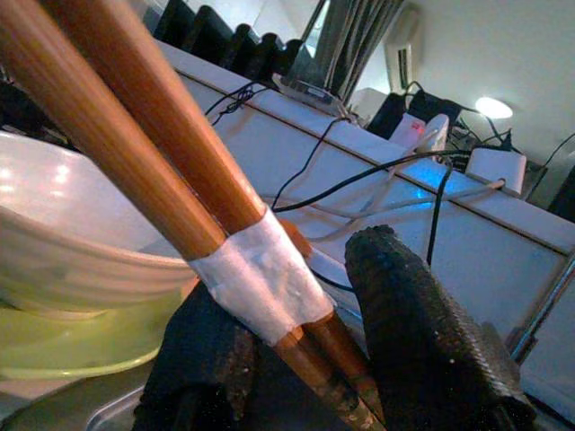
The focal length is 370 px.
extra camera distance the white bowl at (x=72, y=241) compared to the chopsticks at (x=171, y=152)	9 centimetres
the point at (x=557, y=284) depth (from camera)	42 centimetres
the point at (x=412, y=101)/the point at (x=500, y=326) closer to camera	the point at (x=500, y=326)
